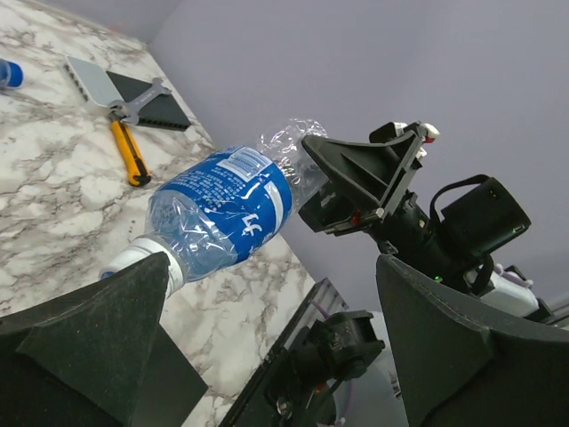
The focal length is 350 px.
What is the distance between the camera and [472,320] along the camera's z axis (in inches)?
3.10

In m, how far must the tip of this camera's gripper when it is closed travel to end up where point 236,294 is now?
0.44

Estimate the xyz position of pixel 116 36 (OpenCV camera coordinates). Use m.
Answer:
(-0.376, -0.396, 0.755)

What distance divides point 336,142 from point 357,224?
78 millimetres

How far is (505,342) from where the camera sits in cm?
6.2

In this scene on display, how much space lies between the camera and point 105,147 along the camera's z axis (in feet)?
1.73

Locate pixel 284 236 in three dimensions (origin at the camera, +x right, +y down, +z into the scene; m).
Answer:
(-0.006, 0.045, 0.863)

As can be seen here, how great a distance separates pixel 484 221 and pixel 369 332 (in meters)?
0.26

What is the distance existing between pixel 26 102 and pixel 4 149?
0.334ft

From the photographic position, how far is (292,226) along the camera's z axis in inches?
33.75

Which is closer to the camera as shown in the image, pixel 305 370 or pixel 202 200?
pixel 202 200

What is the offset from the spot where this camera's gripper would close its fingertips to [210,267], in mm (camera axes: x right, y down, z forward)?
(-35, 8, 39)

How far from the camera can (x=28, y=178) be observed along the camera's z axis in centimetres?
39.6

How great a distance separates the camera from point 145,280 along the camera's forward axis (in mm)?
125

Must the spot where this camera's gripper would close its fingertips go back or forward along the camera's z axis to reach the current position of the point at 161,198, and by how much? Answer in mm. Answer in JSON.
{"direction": "forward", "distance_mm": 36}

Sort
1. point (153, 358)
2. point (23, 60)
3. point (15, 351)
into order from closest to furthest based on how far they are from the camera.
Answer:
point (15, 351) < point (153, 358) < point (23, 60)

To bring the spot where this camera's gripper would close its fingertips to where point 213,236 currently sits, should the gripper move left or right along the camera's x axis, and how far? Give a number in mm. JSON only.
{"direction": "left", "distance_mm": 32}

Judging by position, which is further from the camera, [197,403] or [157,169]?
[157,169]

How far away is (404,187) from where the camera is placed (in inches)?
12.16

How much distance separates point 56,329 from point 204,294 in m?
0.45

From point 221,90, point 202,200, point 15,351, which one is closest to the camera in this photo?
point 15,351

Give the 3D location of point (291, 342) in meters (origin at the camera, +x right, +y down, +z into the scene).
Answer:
(0.006, 0.212, 0.595)

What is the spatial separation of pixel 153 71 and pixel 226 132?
8.31 inches

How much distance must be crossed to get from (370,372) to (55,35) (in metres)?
0.89

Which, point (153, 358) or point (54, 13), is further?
point (54, 13)

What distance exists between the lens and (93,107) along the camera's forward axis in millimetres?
541

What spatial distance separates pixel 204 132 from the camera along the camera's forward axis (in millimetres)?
822
